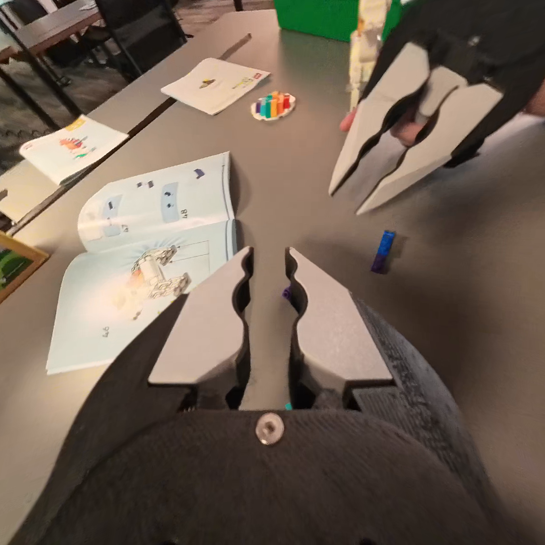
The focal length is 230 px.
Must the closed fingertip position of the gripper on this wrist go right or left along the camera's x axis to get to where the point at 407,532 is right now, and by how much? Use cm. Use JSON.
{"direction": "right", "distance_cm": 2.2}

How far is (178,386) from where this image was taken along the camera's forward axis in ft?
0.204

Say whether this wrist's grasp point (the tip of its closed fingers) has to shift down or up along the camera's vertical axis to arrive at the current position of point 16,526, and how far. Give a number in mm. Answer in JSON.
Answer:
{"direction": "down", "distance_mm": 177}

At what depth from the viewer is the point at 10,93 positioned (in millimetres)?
3296

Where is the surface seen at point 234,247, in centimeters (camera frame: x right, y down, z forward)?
(-3.6, -2.4, 21.3)

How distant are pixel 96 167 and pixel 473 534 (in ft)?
1.536

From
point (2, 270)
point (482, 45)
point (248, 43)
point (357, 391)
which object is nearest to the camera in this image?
point (357, 391)

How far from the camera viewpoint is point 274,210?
0.238 m

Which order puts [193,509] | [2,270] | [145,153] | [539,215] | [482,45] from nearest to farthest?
[193,509]
[482,45]
[539,215]
[2,270]
[145,153]

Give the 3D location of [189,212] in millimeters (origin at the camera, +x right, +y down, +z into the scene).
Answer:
(-88, -64, 243)

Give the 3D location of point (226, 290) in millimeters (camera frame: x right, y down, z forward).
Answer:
(-20, 8, 97)

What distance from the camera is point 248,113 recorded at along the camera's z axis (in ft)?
1.108

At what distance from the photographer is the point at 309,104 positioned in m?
0.321

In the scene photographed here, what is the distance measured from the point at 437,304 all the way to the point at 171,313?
0.581ft

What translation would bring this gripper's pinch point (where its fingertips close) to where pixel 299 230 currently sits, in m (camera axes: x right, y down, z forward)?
(0.026, -0.025, 0.068)

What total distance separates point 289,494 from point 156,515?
23 millimetres

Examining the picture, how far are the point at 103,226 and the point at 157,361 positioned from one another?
24.7 cm

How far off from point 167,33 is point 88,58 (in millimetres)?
3040

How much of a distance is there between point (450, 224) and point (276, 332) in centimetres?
17.3

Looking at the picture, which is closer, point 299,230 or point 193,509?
point 193,509

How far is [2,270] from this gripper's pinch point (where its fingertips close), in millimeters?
289

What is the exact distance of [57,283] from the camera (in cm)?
24.3

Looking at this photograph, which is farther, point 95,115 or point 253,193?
point 95,115

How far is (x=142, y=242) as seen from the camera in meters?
0.236

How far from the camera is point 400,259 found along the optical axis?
188 mm

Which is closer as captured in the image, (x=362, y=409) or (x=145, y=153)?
(x=362, y=409)

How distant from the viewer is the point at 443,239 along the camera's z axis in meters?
0.189
